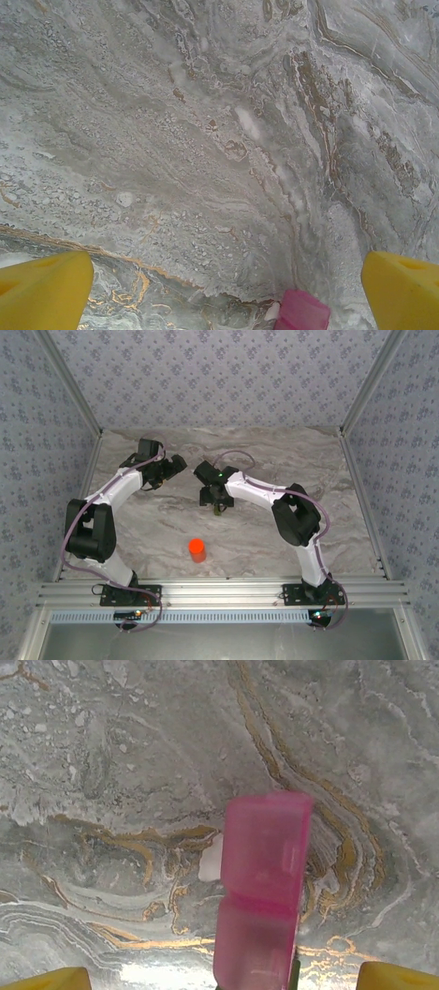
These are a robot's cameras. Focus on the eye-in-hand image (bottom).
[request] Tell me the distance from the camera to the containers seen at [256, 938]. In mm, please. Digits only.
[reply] 102
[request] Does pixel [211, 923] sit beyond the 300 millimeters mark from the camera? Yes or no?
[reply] no
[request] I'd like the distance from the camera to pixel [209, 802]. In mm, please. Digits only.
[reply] 129
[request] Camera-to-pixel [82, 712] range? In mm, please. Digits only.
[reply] 130
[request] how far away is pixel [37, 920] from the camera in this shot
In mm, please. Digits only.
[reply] 144
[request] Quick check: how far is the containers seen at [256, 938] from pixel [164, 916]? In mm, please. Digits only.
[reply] 46
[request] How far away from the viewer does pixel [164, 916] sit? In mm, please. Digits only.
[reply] 136
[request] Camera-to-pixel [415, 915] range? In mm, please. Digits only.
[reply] 124
